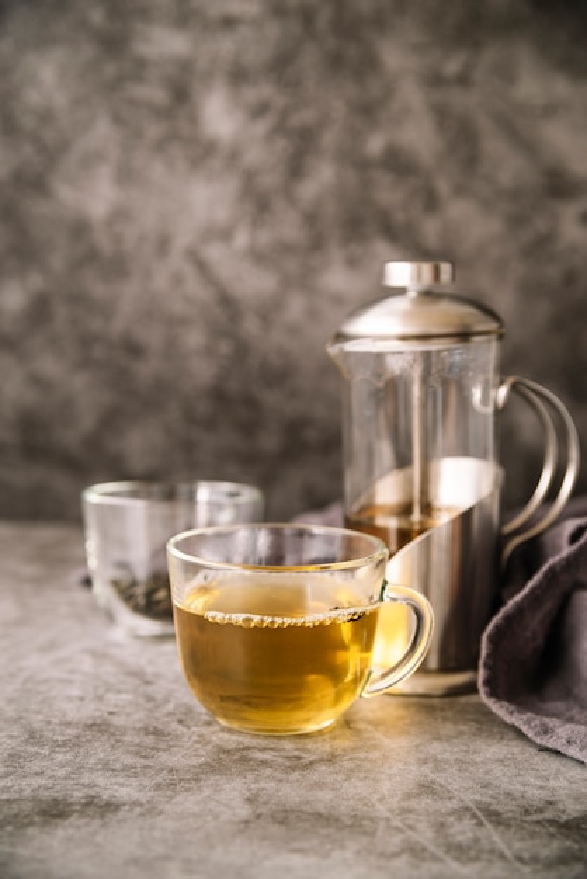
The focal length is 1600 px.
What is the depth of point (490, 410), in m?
0.765
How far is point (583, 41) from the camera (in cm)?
104.0
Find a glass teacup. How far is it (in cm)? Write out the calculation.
Pixel: (285, 622)
Opposite edges: (173, 603), (426, 645)
Size in pixels = sqrt((426 - 173)^2 + (645 - 603)^2) = 256 px
Actual size ≈ 11.0 cm
Distance from the camera = focal length * actual size / size in pixels = 1600 * 11.0 / 256 = 68.8 cm
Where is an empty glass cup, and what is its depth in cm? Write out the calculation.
Pixel: (146, 537)
Opposite edges: (96, 596), (214, 480)
Size in pixels = sqrt((214 - 96)^2 + (596 - 480)^2) = 165 px
Actual size ≈ 8.6 cm
Distance from the camera = focal length * actual size / size in pixels = 1600 * 8.6 / 165 = 83.4 cm
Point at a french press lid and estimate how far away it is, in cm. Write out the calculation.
Pixel: (419, 309)
Opposite edges: (344, 320), (497, 315)
Size in pixels = sqrt((497 - 344)^2 + (320 - 315)^2) = 153 px
Actual size ≈ 7.1 cm
Distance from the camera = focal length * actual size / size in pixels = 1600 * 7.1 / 153 = 74.2 cm
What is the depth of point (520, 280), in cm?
107.9
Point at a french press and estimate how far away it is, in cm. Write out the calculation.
Pixel: (437, 459)
Opposite edges: (420, 261), (462, 691)
Size in pixels = sqrt((462 - 420)^2 + (691 - 261)^2) = 432 px
Actual size ≈ 20.4 cm
Distance from the camera = focal length * actual size / size in pixels = 1600 * 20.4 / 432 = 75.6 cm
